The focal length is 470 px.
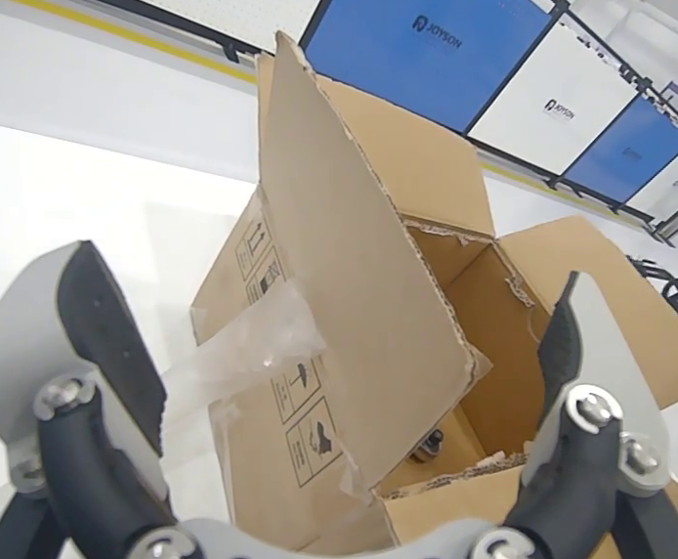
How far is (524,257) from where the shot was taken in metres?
0.517

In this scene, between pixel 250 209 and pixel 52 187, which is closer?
pixel 250 209

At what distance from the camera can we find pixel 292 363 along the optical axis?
0.918 ft

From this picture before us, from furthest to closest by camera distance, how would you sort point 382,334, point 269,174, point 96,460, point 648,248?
point 648,248
point 269,174
point 382,334
point 96,460

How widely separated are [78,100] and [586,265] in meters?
1.694

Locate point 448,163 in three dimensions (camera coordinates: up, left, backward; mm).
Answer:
(129, -123, -514)

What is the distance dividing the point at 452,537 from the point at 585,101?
395.7cm

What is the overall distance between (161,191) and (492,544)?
1.727ft

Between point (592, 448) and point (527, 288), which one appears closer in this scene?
point (592, 448)

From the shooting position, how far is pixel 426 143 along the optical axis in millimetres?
498

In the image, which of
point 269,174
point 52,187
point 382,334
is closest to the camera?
point 382,334

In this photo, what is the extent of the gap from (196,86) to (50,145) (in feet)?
5.712

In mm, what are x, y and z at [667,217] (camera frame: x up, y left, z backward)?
(661, -3510, -4893)

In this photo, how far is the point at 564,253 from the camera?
0.524 metres

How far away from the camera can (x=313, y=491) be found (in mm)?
260

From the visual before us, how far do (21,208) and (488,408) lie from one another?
510 millimetres

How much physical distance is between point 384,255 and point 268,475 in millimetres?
193

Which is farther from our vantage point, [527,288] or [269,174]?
[527,288]

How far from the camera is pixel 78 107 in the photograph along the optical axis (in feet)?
5.037

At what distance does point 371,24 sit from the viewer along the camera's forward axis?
8.020ft

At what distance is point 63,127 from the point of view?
143.9 centimetres

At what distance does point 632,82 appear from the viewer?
10.883 feet

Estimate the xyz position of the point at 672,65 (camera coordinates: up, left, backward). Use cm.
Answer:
(247.2, -386.6, -515.0)
